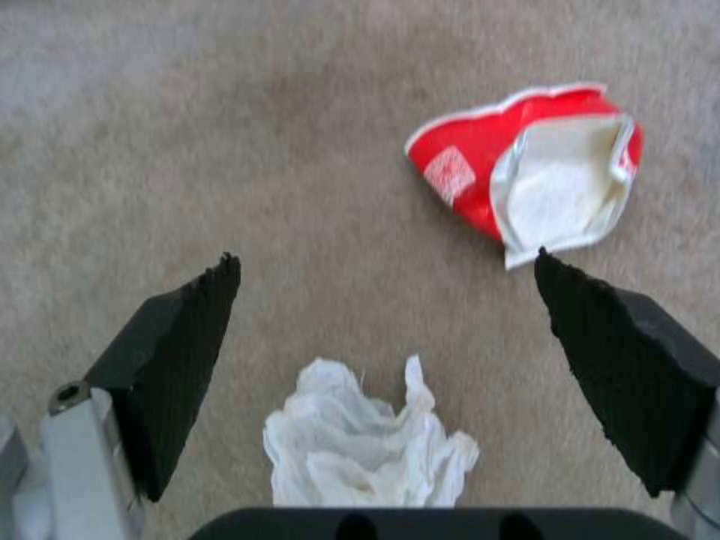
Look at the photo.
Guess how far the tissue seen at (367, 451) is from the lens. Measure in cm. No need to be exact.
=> 19 centimeters.
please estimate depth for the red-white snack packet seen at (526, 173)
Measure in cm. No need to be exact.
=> 23 centimeters.
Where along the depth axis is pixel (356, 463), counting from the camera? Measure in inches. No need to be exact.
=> 7 inches.
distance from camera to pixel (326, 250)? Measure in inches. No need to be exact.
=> 10 inches.
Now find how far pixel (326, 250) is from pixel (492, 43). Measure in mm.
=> 205 millimeters.
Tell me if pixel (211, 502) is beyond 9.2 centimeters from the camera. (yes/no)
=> Yes.
